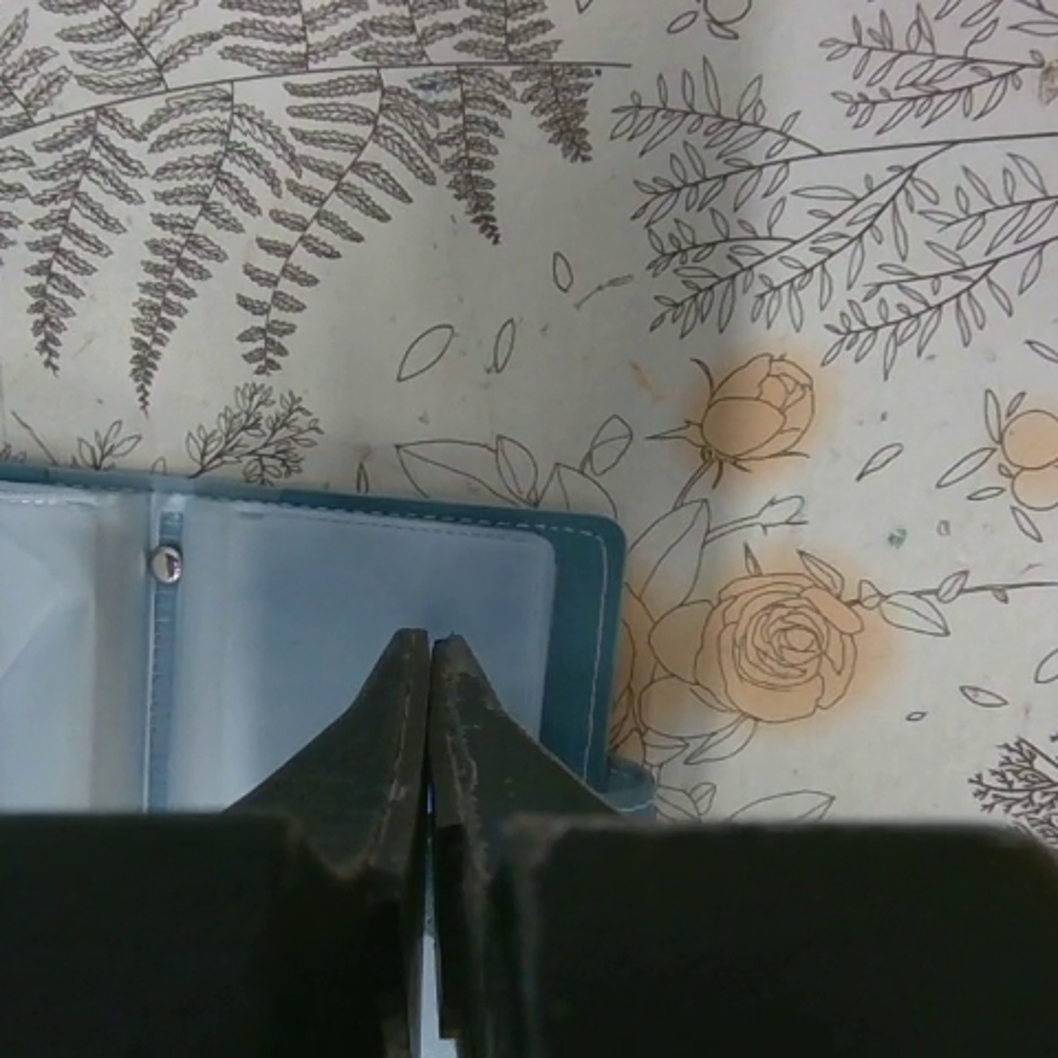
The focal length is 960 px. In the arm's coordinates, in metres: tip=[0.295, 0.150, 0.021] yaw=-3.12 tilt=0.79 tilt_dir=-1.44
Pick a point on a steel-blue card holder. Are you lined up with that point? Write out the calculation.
Steel-blue card holder: pixel (307, 567)
Where the gripper would land, going straight down: (444, 635)
Offset right in the picture ≈ -0.023 m
Offset up in the picture ≈ 0.012 m
Picture right, in the arm's axes = (cos(yaw), sin(yaw)) = (cos(-3.12), sin(-3.12)) = (-1.000, -0.022)
Picture up, in the arm's axes = (-sin(yaw), cos(yaw)) = (0.022, -1.000)
Move = offset right × picture right + offset up × picture up = -0.023 × (-1.000, -0.022) + 0.012 × (0.022, -1.000) = (0.023, -0.011) m
Goal = tip + move = (0.295, 0.150) + (0.023, -0.011) = (0.318, 0.139) m
Distance to move = √(0.023² + (-0.011)²) = 0.025 m
Lined up (within 0.02 m)? 0.025 ≥ 0.02, so no
